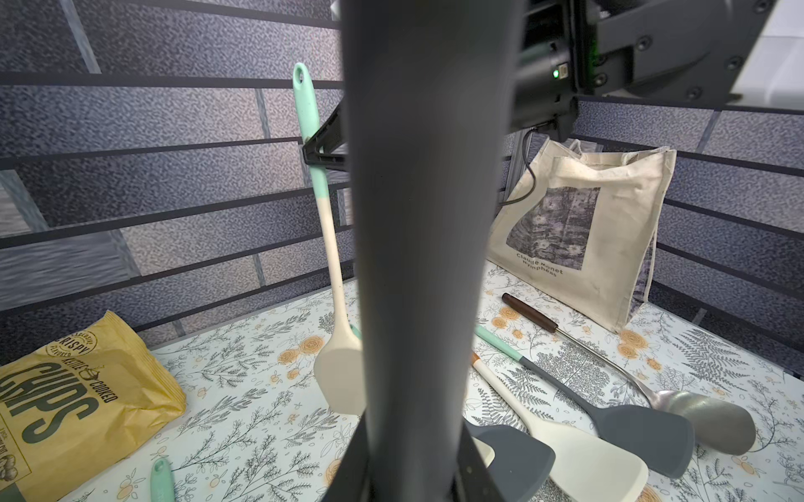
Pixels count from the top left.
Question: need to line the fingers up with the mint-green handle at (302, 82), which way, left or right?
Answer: Left

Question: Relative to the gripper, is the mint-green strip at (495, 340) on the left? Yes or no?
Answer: No

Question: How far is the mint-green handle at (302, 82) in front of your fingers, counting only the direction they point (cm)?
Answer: 19.1 centimeters

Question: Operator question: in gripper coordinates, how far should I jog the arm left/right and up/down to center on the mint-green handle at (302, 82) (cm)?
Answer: 8.1 centimeters to the left / 9.8 centimeters up

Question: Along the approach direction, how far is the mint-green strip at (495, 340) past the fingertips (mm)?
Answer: 315 millimeters

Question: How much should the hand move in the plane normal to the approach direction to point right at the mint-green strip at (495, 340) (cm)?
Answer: 15.8 centimeters to the right / 27.3 centimeters down

